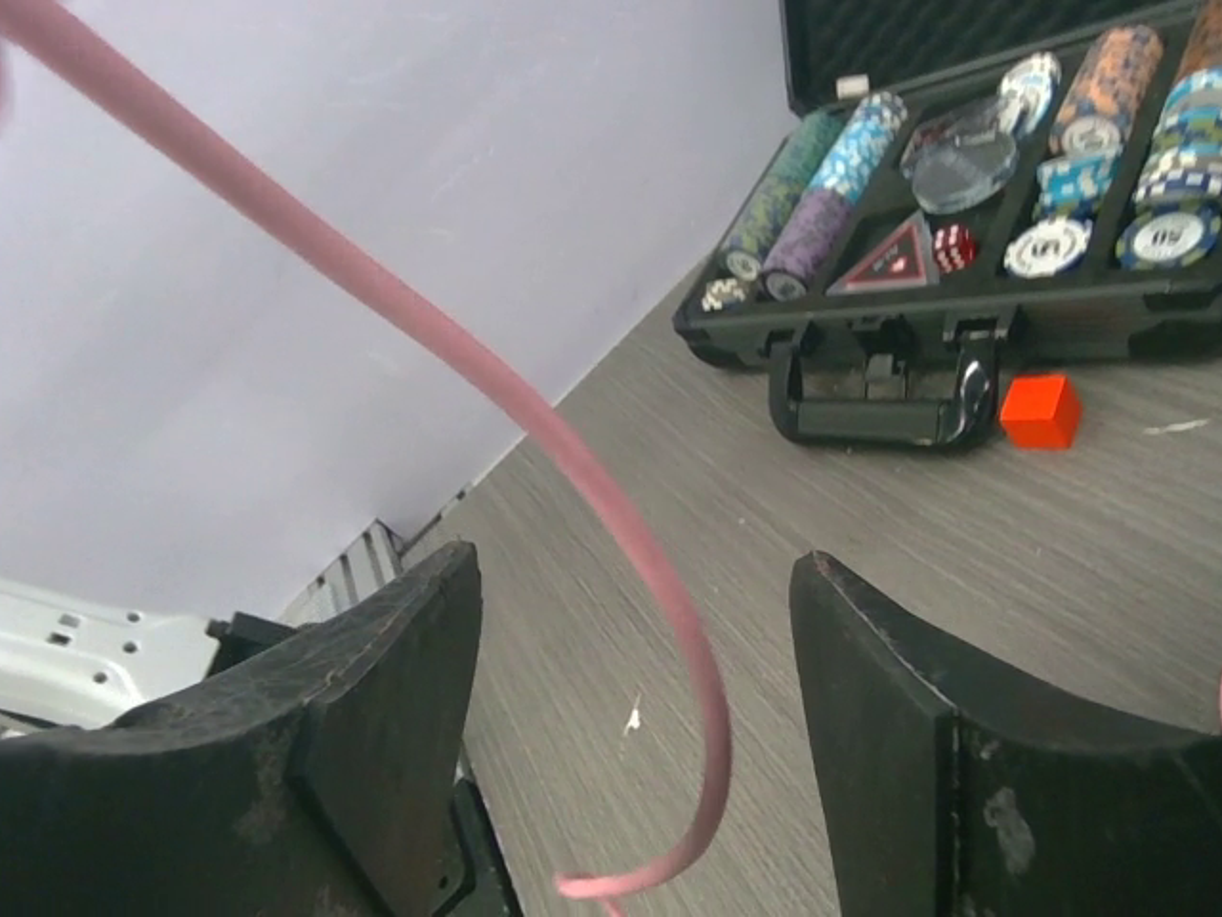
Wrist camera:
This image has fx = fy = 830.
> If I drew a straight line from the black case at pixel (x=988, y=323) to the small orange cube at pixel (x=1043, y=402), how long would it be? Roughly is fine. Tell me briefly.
Best guess: 5 centimetres.
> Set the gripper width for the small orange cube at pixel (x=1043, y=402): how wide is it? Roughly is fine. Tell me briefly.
Roughly 4 centimetres.
